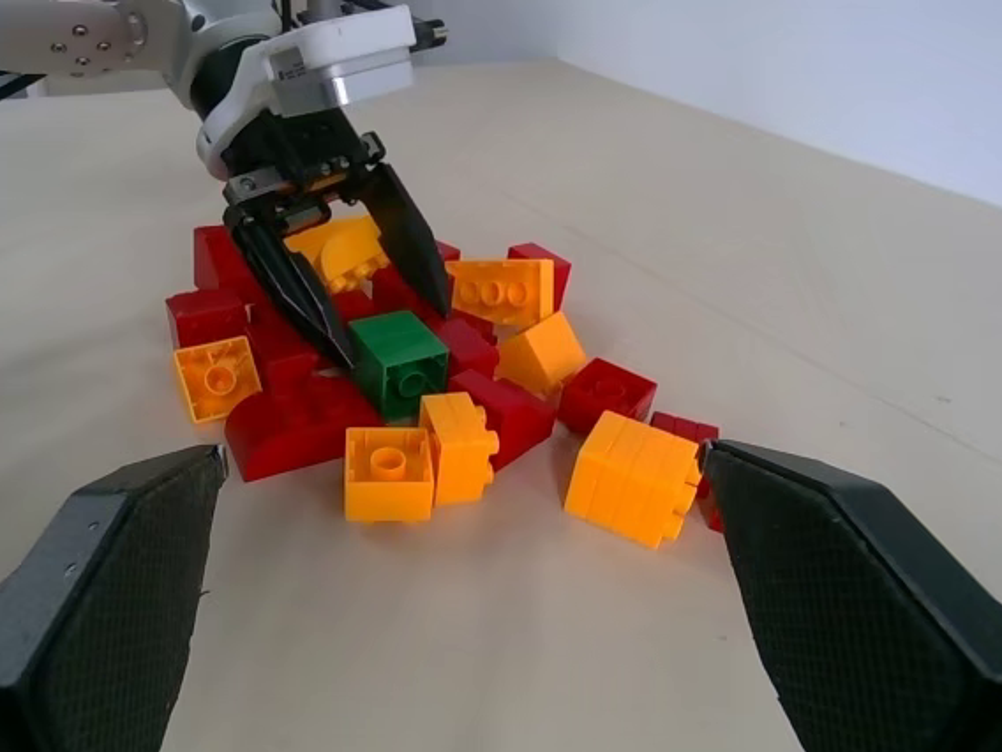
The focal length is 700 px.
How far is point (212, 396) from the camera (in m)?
0.278
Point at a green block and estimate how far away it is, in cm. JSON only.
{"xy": [403, 360], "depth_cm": 28.0}
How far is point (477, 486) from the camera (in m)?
0.257
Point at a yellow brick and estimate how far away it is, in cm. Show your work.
Pixel: (544, 353)
Opposite edges: (523, 332), (555, 388)
Apparent size = √((555 - 523)² + (388 - 332)²) = 64 px
True size ≈ 2.8 cm
Distance from the camera = focal length · true size / apparent size = 700 · 2.8 / 64 = 30.6 cm
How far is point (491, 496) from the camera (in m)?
0.264
